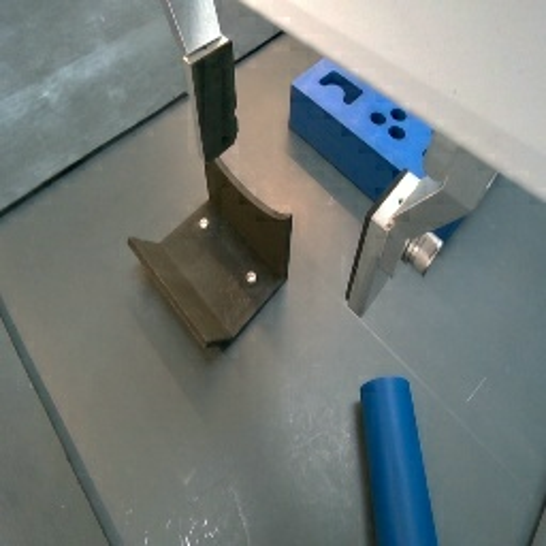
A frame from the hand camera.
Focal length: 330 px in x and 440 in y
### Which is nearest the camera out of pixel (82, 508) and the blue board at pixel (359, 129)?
pixel (82, 508)

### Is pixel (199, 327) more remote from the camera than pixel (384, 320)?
No.

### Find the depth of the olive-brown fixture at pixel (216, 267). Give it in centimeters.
34.4

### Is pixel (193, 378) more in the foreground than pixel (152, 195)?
Yes.

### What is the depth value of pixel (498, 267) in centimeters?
35.7

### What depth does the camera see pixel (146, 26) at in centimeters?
44.9

